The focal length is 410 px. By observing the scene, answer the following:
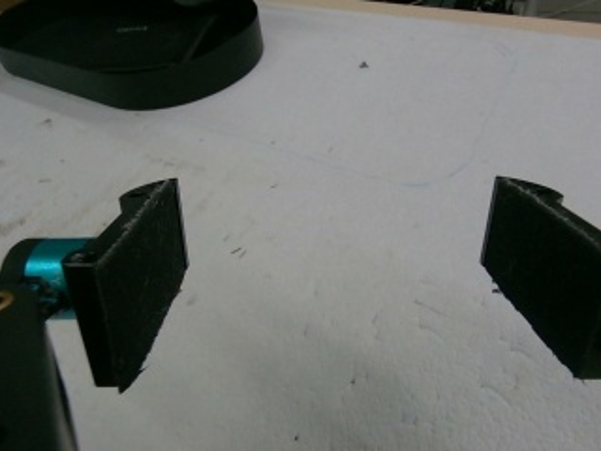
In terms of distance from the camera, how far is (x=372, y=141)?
24.3cm

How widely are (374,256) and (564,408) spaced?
0.289 ft

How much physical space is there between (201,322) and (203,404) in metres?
0.035

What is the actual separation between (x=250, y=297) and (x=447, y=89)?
0.635ft

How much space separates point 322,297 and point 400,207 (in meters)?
0.064

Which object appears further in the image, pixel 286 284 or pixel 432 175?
pixel 432 175

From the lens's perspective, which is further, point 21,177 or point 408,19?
point 408,19

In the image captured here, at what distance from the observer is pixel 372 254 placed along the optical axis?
0.187 metres

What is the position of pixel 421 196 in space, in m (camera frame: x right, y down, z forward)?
(0.062, -0.015, 0.208)

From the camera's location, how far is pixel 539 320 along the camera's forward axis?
0.293 feet

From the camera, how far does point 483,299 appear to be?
164 millimetres

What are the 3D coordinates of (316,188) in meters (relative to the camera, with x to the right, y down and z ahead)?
(0.009, -0.020, 0.221)

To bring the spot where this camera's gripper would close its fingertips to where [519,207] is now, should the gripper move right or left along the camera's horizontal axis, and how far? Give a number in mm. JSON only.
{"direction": "right", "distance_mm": 42}

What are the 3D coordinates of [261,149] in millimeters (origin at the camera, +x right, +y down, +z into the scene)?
(-24, -47, 251)

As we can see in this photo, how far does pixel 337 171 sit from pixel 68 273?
17.5cm

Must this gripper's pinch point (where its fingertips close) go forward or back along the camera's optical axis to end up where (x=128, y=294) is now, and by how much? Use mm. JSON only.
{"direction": "back", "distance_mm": 34}

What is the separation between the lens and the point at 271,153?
248mm

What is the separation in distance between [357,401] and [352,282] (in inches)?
1.98

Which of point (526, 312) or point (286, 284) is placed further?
point (286, 284)

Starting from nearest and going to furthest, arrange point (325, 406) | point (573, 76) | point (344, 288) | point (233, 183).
point (325, 406), point (344, 288), point (233, 183), point (573, 76)

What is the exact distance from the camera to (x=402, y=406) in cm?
14.1

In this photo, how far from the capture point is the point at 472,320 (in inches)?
6.27

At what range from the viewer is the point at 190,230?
8.36 inches

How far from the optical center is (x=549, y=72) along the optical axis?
0.880ft

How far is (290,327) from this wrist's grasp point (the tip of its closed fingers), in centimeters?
6.7

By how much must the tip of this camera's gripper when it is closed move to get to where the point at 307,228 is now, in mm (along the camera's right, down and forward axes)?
(-6, -5, 90)

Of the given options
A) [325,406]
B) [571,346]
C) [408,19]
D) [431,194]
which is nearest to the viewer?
[571,346]
